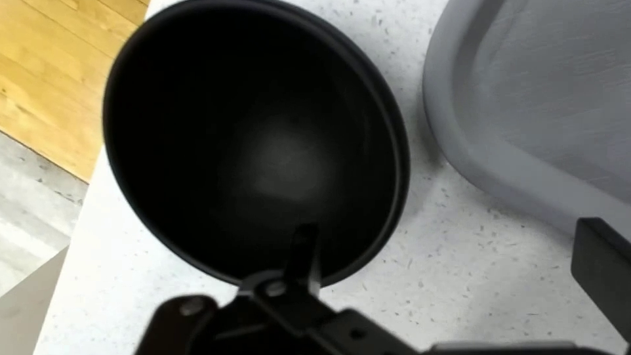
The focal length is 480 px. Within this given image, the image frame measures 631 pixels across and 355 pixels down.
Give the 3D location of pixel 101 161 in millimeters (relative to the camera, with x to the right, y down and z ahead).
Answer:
(-122, -9, 287)

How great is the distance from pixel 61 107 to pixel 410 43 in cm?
139.4

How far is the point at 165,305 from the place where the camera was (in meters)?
0.110

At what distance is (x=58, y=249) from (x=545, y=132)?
5.675ft

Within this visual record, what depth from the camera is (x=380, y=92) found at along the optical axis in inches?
6.26

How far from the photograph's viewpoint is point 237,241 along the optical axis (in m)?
0.227

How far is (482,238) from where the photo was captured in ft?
0.785

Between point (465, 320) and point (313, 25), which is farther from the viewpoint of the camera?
point (465, 320)

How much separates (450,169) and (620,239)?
100 millimetres

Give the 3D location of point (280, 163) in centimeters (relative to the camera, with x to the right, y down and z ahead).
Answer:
(-1.7, -0.7, 23.8)

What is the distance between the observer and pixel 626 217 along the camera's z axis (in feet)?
0.678

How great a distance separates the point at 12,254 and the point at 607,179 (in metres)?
1.914

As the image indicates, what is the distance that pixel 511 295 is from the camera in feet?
0.817

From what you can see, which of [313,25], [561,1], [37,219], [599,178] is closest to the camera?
[313,25]

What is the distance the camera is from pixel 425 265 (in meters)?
0.256

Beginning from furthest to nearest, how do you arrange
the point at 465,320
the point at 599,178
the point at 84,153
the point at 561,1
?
the point at 84,153 → the point at 465,320 → the point at 599,178 → the point at 561,1

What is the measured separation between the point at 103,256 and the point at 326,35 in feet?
0.780

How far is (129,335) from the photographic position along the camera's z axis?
35.0 centimetres

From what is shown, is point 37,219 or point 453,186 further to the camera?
point 37,219

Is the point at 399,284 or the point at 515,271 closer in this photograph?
the point at 515,271

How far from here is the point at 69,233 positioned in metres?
1.595

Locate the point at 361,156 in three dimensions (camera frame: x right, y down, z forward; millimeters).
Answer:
(21, -9, 214)

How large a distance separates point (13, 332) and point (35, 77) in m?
0.666
